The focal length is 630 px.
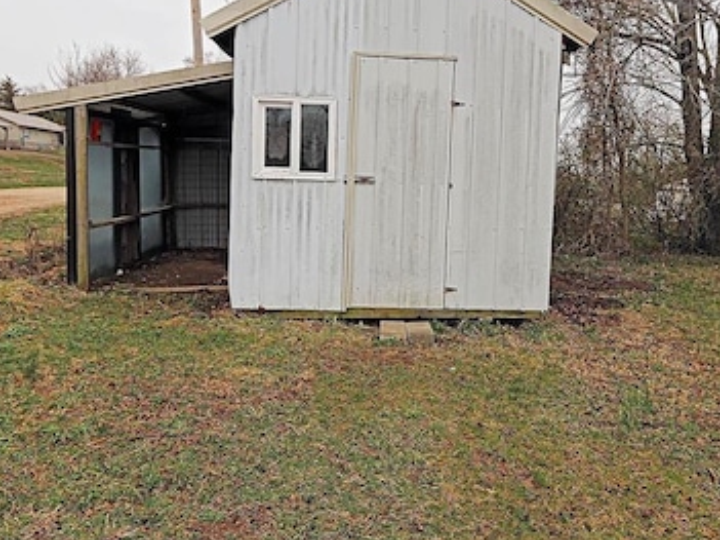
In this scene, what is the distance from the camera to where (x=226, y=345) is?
556 centimetres

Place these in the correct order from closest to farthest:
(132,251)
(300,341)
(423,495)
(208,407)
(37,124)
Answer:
(423,495)
(208,407)
(300,341)
(132,251)
(37,124)

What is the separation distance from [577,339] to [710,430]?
5.66 feet

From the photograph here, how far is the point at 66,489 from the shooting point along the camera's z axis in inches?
136

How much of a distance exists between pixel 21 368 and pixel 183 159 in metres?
6.36

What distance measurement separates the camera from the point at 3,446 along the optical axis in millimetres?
3815

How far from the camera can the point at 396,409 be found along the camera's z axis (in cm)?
447

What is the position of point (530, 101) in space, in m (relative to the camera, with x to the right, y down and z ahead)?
(1.71, -1.69, 6.08)

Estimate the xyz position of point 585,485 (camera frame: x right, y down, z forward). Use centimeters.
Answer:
(131, 123, 368)

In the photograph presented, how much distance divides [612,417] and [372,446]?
182 cm

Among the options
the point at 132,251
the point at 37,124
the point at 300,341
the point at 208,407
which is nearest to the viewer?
the point at 208,407

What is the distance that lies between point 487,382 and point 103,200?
5.44 meters

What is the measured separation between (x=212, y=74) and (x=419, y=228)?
2.63 meters

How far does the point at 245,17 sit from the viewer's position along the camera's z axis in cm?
593

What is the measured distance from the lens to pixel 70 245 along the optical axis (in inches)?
292

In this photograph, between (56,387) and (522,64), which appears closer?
(56,387)

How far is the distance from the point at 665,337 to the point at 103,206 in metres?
6.67

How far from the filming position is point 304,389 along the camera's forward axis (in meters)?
4.76

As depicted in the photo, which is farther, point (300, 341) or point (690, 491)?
point (300, 341)

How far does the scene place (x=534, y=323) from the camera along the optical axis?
643 cm

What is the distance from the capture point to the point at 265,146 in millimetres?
6169

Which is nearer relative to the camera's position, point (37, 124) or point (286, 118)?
point (286, 118)

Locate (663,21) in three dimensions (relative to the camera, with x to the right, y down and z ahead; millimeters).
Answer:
(5164, -4219, 10020)
